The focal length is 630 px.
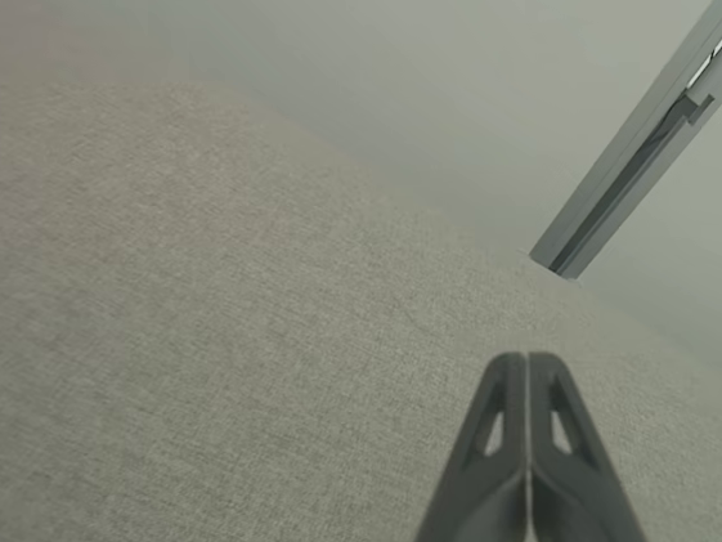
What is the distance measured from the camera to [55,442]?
0.198 m

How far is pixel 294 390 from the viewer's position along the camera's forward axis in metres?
0.243

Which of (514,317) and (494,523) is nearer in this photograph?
(494,523)

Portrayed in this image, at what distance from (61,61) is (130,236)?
14.1 cm

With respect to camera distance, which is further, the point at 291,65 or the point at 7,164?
the point at 291,65

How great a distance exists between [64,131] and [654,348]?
0.357 metres

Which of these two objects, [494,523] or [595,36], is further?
[595,36]

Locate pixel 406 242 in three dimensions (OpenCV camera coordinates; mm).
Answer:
(27, -16, 367)

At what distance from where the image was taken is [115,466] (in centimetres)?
19.8

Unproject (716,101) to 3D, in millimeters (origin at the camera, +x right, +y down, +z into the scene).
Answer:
(368, -185, 611)

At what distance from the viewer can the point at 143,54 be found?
0.417 metres

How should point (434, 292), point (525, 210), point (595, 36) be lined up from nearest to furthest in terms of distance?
point (434, 292) < point (595, 36) < point (525, 210)

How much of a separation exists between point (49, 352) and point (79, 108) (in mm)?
157

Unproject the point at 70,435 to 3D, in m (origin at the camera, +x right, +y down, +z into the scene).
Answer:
(-0.080, 0.047, 0.201)

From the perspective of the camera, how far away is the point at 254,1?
2.305 ft

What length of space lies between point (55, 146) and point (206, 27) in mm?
468

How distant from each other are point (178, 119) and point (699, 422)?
343mm

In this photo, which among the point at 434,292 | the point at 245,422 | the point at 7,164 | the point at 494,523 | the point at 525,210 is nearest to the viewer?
the point at 494,523

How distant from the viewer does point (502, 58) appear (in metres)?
0.653

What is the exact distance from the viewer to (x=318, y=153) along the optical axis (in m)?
0.414

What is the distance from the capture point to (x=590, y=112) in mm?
649

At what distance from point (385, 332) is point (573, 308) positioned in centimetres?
16.8

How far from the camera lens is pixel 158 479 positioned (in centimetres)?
19.9
